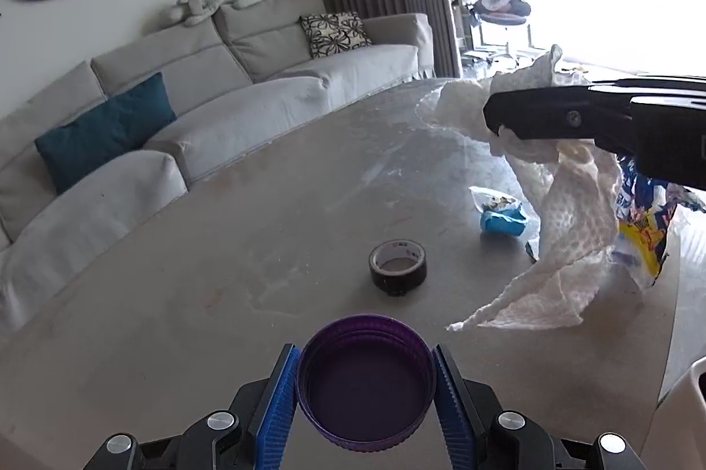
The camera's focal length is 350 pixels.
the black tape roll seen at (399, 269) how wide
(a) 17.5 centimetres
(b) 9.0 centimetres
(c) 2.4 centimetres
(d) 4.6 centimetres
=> (d)
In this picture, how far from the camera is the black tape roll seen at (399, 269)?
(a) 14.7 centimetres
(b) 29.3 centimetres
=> (b)
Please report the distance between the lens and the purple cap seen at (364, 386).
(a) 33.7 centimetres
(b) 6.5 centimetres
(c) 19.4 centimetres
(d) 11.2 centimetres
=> (d)
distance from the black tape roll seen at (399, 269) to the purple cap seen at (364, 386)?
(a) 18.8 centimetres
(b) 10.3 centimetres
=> (a)
